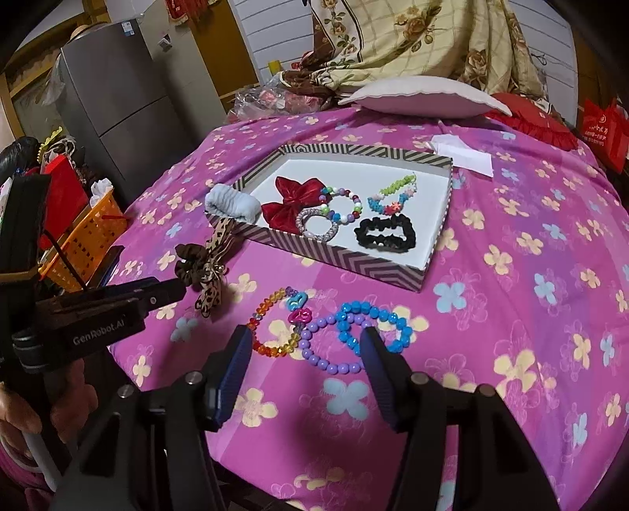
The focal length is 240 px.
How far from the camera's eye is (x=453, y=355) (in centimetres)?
16.6

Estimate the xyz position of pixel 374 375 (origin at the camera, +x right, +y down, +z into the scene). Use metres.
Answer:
(0.030, 0.044, 0.090)

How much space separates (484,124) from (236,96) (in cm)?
89.5

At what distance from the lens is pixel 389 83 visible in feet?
1.415

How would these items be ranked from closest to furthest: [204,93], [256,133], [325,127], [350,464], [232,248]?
[350,464]
[232,248]
[325,127]
[256,133]
[204,93]

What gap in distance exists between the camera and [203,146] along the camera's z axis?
2.438 ft

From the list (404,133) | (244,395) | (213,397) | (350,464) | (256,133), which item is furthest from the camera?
(256,133)

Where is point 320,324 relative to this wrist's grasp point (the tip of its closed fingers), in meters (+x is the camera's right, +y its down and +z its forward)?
(0.014, 0.015, 0.086)

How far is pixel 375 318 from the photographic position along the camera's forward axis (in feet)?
0.683

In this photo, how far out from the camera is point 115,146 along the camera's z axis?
0.861 meters

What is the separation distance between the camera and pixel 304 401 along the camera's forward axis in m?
0.179

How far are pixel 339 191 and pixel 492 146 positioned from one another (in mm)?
387

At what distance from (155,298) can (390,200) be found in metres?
0.295

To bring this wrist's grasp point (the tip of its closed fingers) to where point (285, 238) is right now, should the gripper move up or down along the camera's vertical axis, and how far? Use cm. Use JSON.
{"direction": "up", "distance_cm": 7.1}

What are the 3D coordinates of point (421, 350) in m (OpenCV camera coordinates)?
(0.100, 0.069, 0.179)

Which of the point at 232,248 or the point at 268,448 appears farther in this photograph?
the point at 232,248

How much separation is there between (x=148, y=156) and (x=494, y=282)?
5.147 feet

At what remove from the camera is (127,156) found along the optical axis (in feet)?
3.112

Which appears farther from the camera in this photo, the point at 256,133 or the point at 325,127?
the point at 256,133

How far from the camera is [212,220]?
0.354m

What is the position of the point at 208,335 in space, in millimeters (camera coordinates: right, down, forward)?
(-106, 74, 246)

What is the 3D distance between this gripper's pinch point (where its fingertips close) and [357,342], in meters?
0.087

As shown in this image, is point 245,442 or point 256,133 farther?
point 256,133

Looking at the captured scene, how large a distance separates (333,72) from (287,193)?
78.3cm

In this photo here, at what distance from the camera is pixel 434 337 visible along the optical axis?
18.2cm

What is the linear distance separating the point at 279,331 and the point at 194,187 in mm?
432

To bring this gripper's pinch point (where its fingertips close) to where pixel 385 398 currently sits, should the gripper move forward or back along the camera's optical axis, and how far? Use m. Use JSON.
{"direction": "back", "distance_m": 0.055}
